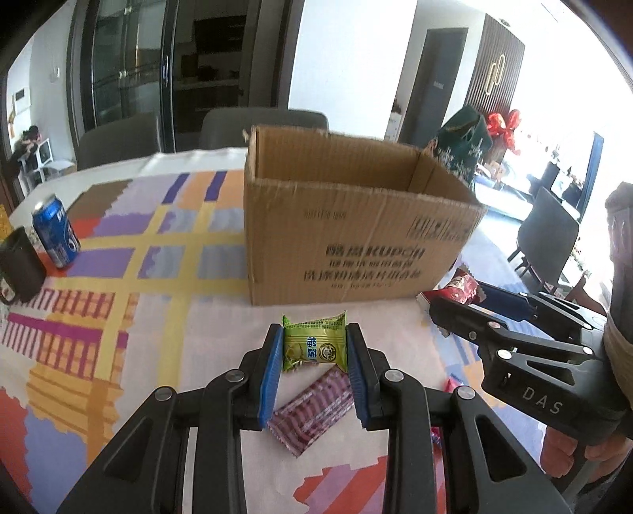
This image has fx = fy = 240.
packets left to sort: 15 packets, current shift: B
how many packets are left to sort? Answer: 15 packets
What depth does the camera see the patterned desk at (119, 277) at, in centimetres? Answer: Roughly 25.2 centimeters
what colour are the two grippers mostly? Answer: Mostly black
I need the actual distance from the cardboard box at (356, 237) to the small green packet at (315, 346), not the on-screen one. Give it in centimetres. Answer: Roughly 11.4 centimeters
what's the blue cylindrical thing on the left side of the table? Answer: It's a drink can.
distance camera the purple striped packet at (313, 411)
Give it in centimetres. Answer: Roughly 18.6 centimeters
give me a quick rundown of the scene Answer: A table with a colourful patterned cloth holds an open box, a few small wrapped packets, a can and a dark mug. A black gripper is closing around one of the packets, and a second gripper held by a person comes in from the right. Chairs and glass cabinet doors are visible in the background.
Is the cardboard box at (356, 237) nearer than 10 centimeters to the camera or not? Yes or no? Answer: No
